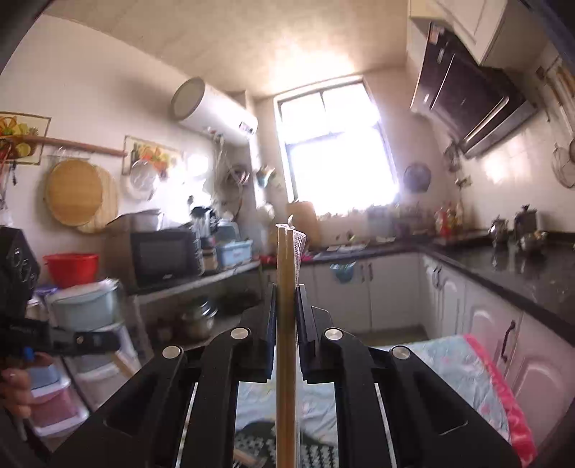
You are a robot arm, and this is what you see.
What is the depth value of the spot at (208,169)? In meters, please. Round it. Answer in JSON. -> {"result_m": 1.9}
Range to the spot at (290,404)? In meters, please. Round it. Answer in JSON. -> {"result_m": 0.1}
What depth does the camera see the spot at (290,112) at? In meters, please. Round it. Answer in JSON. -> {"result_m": 2.5}
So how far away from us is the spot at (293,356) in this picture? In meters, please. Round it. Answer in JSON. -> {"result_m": 0.1}
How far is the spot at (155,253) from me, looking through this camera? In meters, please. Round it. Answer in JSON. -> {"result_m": 0.9}
